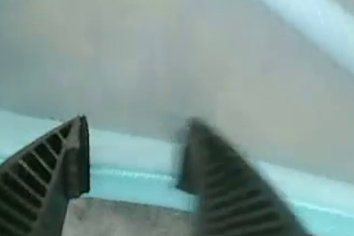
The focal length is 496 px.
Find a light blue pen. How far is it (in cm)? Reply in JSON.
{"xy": [318, 30], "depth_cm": 14.1}
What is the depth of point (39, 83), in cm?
14.2
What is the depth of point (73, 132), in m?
0.12
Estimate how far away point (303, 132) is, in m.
0.15
